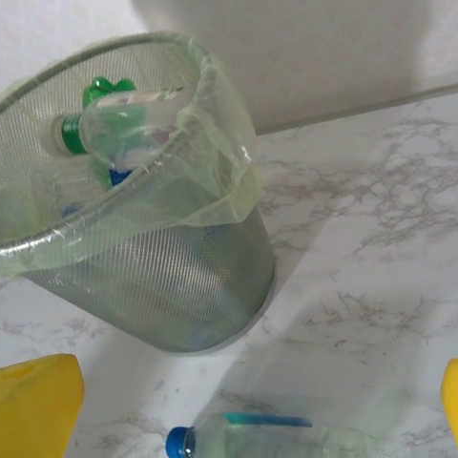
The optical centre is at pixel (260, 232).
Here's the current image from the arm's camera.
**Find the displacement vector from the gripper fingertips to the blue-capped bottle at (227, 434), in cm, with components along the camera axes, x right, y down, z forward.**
[-3.6, 18.2, 30.8]

